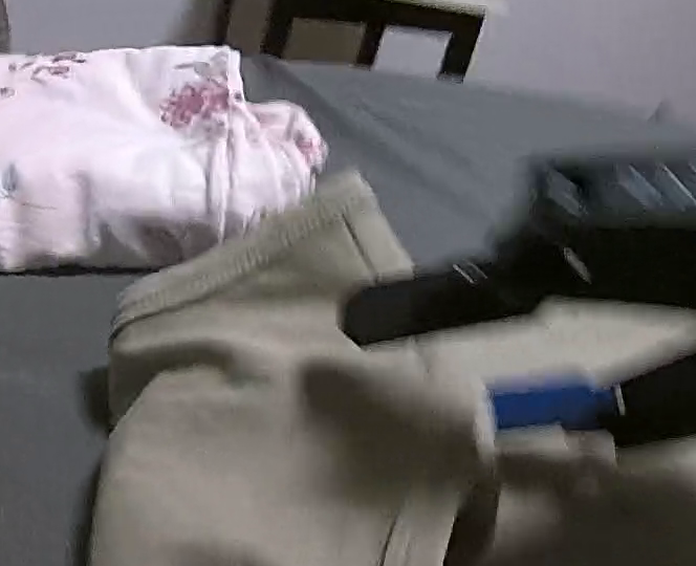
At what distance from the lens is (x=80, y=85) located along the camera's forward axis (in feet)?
1.18

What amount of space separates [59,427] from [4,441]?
0.02 m

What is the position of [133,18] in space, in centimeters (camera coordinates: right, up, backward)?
(-46.6, 57.4, -157.9)

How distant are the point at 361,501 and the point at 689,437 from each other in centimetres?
11.3

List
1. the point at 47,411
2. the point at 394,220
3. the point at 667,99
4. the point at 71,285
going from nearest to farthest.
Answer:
the point at 47,411 < the point at 71,285 < the point at 394,220 < the point at 667,99

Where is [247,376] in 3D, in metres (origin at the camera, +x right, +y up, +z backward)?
(-0.028, -0.025, -0.216)

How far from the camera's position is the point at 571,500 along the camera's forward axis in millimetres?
251

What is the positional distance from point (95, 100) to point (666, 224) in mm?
282

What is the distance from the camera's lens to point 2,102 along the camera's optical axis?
342mm

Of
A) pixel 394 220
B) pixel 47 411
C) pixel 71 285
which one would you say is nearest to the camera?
pixel 47 411

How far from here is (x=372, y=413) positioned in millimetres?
205

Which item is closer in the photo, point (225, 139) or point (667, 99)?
point (225, 139)

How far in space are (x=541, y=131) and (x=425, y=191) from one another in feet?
0.59

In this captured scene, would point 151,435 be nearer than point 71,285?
Yes

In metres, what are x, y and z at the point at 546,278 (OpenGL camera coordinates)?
(0.047, 0.002, -0.182)

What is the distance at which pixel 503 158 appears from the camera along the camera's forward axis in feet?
1.66

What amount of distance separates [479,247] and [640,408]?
182 mm

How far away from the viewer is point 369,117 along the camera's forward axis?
1.664ft

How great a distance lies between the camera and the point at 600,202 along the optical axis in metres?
0.16

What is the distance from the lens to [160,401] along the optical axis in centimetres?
21.5

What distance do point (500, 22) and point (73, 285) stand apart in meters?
1.74

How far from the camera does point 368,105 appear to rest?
0.53 m

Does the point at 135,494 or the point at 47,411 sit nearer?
the point at 135,494
